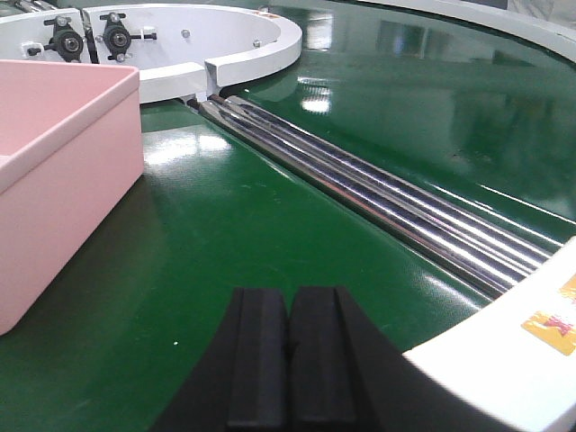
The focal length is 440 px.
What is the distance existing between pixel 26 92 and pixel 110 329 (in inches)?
10.74

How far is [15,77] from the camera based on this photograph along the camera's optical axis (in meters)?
0.424

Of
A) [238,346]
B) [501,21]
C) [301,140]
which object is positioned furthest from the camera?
[501,21]

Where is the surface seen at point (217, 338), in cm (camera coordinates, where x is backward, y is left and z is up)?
(-9.3, 1.4, -2.8)

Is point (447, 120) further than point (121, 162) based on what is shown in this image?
Yes

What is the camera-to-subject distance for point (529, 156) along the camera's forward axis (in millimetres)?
506

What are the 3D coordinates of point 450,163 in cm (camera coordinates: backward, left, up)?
(-49.0, -17.9, 4.2)

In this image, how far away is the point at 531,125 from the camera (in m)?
0.579

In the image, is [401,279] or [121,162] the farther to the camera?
[121,162]

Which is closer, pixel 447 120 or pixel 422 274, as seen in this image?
pixel 422 274

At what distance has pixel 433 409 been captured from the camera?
6.7 cm

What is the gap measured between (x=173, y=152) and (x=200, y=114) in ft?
0.472

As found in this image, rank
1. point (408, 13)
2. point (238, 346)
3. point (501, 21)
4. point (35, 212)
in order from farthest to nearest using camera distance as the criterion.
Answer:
point (408, 13) > point (501, 21) > point (35, 212) > point (238, 346)

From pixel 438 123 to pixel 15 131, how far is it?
486mm

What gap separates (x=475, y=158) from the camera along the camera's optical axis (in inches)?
19.63

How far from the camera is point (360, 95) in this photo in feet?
2.193

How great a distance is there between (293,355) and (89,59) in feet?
3.625

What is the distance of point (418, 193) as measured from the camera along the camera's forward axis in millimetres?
437

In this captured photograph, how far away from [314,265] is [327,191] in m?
0.128

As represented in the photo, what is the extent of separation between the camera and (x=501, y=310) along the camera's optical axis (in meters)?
0.259

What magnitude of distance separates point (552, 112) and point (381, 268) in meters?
0.441

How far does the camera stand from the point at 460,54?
871 mm

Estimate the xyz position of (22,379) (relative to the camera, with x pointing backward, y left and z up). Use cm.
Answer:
(-25.2, 14.8, -9.9)
